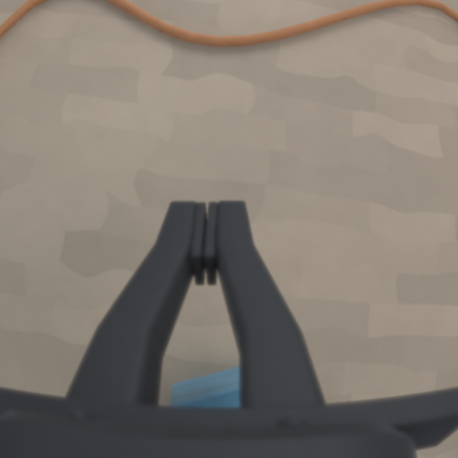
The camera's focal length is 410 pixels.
The spot at pixel x=49, y=11, left of the hand or right of it? left
The spot at pixel x=192, y=49, left of the hand or right of it? left
gap between jaw tips and the spot at pixel x=230, y=150 in meters? Leave out the unit. 0.072
depth from camera for the spot at pixel x=192, y=49
(Unit: meters) Leave out the unit. 0.188
how far till the fingertips are even with the spot at pixel x=49, y=11
(Unit: meters) Leave out the unit. 0.121
